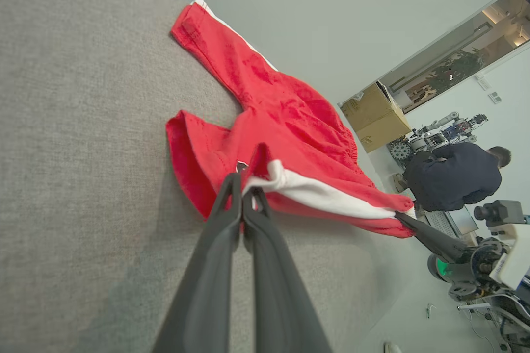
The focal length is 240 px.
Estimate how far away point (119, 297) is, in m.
0.110
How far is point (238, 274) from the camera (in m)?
0.159
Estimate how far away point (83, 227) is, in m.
0.110
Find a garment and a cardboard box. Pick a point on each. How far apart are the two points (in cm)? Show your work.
Garment: pixel (453, 183), depth ≈ 166.3 cm
Cardboard box: pixel (374, 114), depth ≈ 108.3 cm
Gap across the image ≈ 100.7 cm
Depth gap = 166.3 − 108.3 = 58.0 cm
Total distance = √(gap across the image² + depth gap²) = √(100.7² + 58.0²) = 116.2 cm
